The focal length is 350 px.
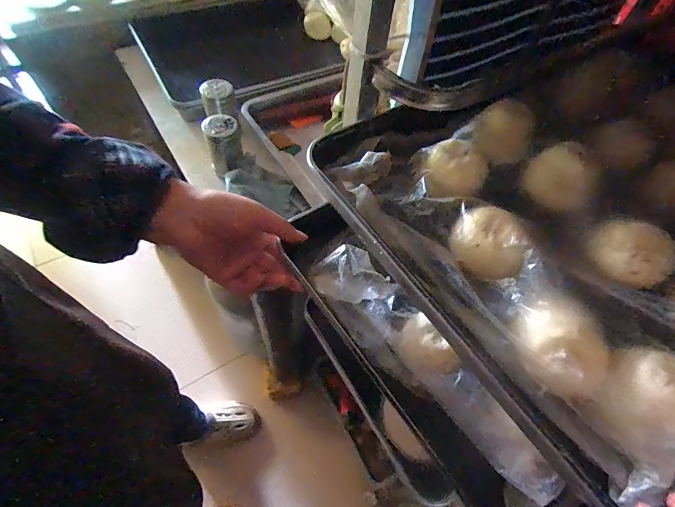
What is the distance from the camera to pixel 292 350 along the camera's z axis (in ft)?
4.30

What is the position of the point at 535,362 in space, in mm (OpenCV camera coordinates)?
(149, 82, 266)

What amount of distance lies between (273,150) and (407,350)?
0.51 metres

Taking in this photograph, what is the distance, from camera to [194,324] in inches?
51.56

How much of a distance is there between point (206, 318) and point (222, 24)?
100.8cm

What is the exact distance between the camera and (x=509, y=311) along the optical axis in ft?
0.94

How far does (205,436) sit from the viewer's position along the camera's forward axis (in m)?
1.18

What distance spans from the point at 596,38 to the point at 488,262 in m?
0.39

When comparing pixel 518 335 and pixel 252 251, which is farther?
pixel 252 251

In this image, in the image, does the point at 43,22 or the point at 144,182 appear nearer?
the point at 144,182

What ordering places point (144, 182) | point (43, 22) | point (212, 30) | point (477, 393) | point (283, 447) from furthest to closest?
point (283, 447) > point (212, 30) > point (43, 22) > point (144, 182) > point (477, 393)

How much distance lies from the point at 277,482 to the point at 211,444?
0.28 meters

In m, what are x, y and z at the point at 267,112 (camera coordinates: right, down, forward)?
(-0.163, -0.324, 0.819)

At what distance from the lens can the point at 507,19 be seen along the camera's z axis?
44.7 centimetres

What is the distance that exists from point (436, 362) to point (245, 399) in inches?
48.76

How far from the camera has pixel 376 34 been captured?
32.8cm

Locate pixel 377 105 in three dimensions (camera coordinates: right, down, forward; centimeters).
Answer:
(4.3, -15.9, 38.1)

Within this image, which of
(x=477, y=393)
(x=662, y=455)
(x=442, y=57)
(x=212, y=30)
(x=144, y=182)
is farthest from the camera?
(x=212, y=30)

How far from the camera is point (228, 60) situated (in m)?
1.25

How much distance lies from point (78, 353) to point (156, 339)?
71.2 centimetres

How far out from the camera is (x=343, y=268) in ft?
1.25

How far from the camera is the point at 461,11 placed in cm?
41.0
